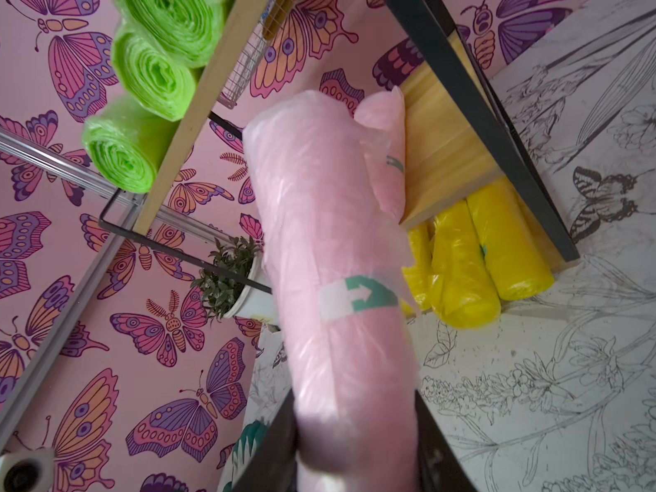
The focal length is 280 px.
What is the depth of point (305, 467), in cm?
7.3
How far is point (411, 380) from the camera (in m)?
0.080
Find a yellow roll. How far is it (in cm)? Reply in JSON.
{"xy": [518, 268], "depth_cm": 28.1}
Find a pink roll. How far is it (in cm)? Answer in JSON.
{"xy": [336, 256], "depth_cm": 8.4}
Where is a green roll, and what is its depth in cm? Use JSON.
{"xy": [126, 138], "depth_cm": 19.3}
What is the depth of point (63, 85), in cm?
53.9
